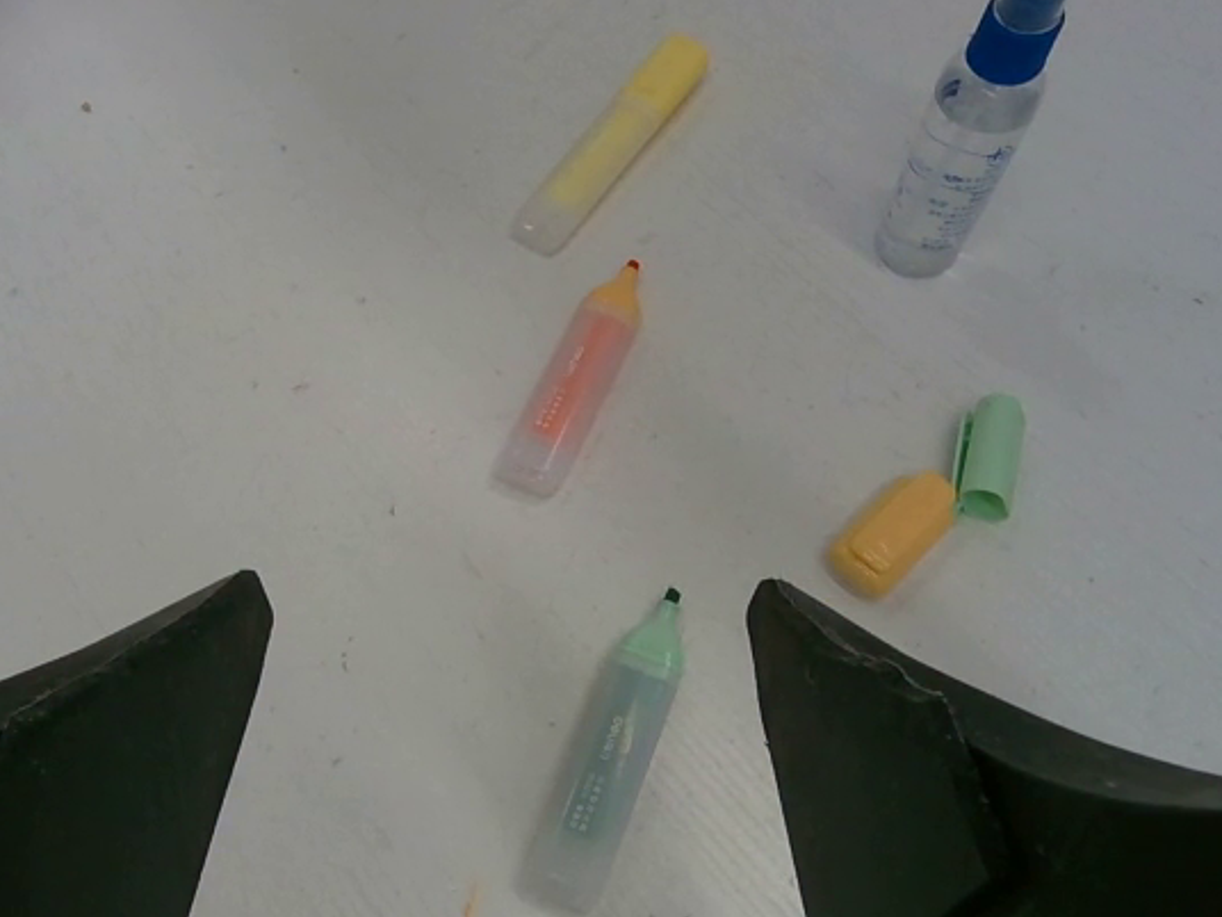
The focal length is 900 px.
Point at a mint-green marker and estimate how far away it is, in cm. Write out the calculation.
Location: (621, 728)
Edge pixels: (555, 903), (674, 591)
Size in pixels = √((674 − 555)² + (903 − 591)²) = 334 px
True size ≈ 10.4 cm
Depth = focal length × true size ÷ size in pixels = 900 × 10.4 ÷ 334 = 28.0 cm
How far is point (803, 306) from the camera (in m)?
0.346
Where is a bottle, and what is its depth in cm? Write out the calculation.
Location: (990, 87)
Edge pixels: (941, 80), (1028, 124)
Size in pixels = √((1028 − 941)² + (124 − 80)²) = 97 px
True size ≈ 3.0 cm
Depth = focal length × true size ÷ size in pixels = 900 × 3.0 ÷ 97 = 27.8 cm
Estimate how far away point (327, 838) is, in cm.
28.4
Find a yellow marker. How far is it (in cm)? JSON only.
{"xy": [671, 71], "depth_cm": 37.6}
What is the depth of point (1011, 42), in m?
0.256
